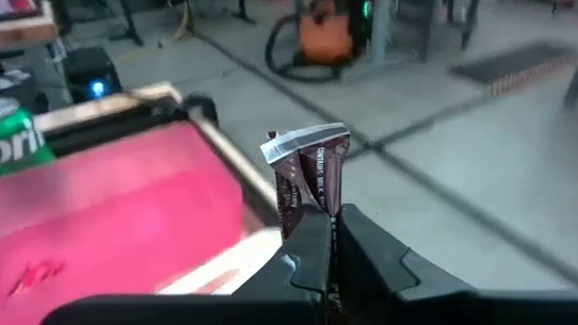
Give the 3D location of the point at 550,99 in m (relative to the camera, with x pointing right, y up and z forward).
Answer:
(1.841, 0.442, 2.323)

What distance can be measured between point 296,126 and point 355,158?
1.592 ft

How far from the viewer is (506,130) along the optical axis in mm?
2046

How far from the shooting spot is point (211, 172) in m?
0.454

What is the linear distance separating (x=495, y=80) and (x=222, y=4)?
3369 mm

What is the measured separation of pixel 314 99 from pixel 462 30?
1.945 metres

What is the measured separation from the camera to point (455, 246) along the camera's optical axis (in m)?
1.381

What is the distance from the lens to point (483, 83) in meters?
2.543

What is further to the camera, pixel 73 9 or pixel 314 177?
pixel 73 9

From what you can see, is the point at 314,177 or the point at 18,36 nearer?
the point at 314,177

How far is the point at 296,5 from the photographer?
3261 millimetres

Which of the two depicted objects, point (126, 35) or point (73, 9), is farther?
point (73, 9)

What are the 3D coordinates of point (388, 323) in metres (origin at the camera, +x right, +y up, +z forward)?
(0.018, -0.029, 0.061)

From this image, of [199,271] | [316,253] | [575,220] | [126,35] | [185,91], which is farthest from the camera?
[126,35]

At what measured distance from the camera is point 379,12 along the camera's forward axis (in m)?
2.564

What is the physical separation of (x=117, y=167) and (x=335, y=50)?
2587 millimetres

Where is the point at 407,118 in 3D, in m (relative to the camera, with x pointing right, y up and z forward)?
(0.774, 0.284, 2.216)

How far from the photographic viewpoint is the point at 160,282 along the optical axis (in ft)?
1.109

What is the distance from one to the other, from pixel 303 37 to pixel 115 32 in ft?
7.622

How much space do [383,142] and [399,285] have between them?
2.041 meters

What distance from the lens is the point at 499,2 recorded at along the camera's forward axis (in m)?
4.348

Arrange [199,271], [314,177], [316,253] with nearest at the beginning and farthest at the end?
[316,253] < [314,177] < [199,271]

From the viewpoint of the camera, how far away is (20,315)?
0.913 feet
